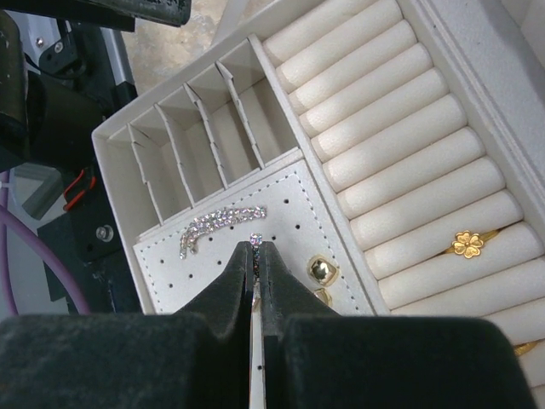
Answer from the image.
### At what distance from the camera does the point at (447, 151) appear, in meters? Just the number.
0.147

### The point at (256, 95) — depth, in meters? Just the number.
0.209

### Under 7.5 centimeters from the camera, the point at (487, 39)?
No

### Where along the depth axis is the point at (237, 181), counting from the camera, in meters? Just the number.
0.170

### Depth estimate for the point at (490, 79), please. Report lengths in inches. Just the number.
5.3

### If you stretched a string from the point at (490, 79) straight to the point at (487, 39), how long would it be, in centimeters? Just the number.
1.5

